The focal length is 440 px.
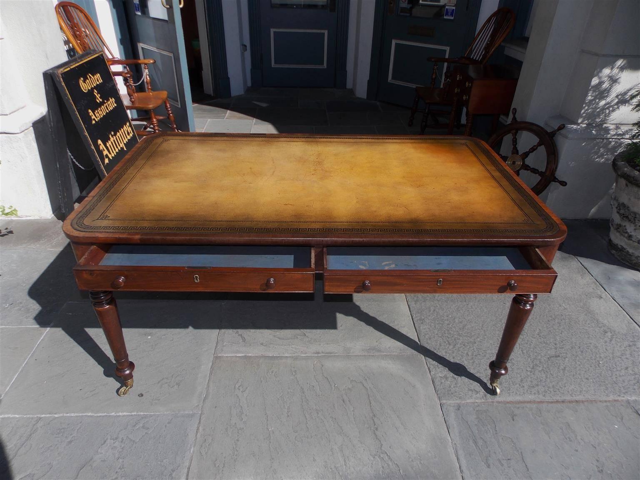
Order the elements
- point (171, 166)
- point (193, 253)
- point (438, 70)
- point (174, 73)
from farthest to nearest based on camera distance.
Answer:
point (438, 70) → point (174, 73) → point (171, 166) → point (193, 253)

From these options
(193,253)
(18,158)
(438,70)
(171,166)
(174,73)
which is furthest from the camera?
(438,70)

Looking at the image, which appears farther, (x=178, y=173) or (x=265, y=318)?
(x=265, y=318)

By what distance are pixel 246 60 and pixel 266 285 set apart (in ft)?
20.3

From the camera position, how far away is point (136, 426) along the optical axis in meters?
2.08

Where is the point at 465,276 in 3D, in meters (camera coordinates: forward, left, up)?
(1.78, -0.59, -0.15)

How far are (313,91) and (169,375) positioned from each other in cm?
584

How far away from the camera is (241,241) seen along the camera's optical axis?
5.66 feet

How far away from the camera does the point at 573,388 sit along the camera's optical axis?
2.33 meters

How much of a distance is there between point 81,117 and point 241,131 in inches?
113

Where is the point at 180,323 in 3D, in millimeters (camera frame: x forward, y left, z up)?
(2695, 851, -513)

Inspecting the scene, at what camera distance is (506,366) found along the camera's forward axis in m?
2.22

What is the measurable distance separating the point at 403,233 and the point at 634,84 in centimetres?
288

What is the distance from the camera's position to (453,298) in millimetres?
2979

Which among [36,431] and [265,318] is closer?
[36,431]

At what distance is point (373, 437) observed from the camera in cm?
205

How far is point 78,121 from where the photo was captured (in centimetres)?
271

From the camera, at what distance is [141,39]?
5.27m

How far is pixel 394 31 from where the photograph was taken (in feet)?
20.1

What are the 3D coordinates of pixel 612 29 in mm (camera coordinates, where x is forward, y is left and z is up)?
(3186, -2110, 1518)

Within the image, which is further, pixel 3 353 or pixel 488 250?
pixel 3 353

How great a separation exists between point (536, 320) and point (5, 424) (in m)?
2.96

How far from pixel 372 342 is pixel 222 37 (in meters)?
5.50
